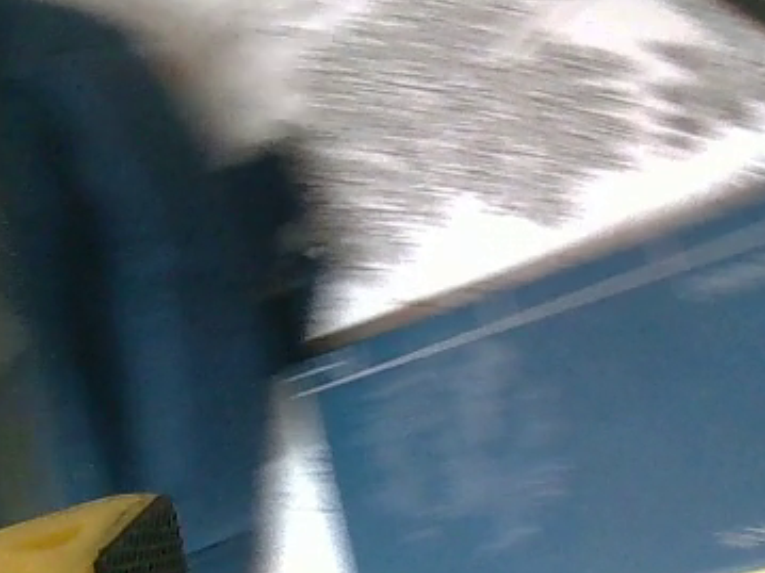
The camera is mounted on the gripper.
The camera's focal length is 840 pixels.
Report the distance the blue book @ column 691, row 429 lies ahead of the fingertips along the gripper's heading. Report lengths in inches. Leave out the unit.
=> 3.8
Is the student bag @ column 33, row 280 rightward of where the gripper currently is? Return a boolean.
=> False
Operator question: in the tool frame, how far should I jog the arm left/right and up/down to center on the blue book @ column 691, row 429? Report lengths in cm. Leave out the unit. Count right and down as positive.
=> (5.2, 6.7)
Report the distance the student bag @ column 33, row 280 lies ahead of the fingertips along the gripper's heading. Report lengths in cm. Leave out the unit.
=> 12.4
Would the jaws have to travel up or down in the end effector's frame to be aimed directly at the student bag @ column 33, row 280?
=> down
